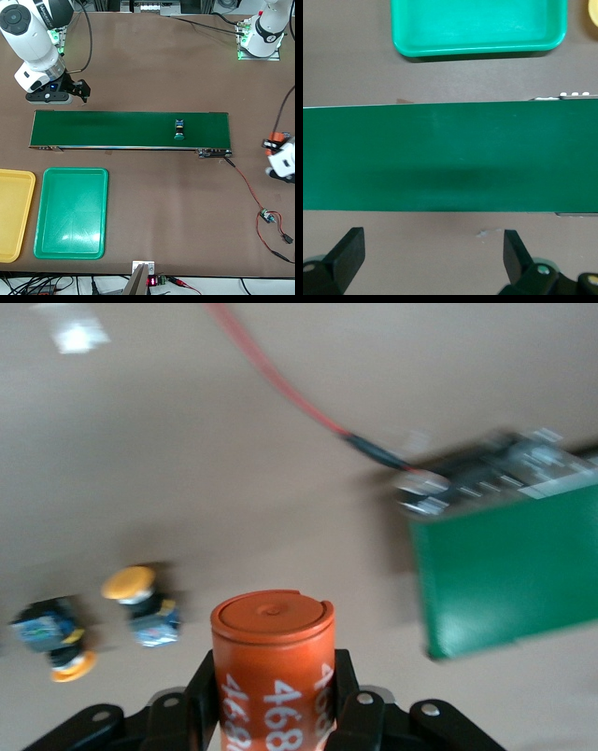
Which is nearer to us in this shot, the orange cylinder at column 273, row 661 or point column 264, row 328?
In the comparison between the orange cylinder at column 273, row 661 and point column 264, row 328, the closer to the camera is the orange cylinder at column 273, row 661.
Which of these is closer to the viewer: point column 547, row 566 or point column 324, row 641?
Depth-wise, of point column 547, row 566 and point column 324, row 641, the nearer is point column 324, row 641.
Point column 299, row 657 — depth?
Measured from the camera, point column 299, row 657 is 4.6 inches away.
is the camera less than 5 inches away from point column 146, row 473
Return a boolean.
false
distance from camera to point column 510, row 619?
The depth at point column 510, row 619 is 12.1 inches.
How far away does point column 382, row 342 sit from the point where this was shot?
In this image, the depth of point column 382, row 342 is roughly 10.1 inches.
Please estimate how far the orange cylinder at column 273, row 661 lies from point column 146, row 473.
The orange cylinder at column 273, row 661 and point column 146, row 473 sit about 9.1 inches from each other.
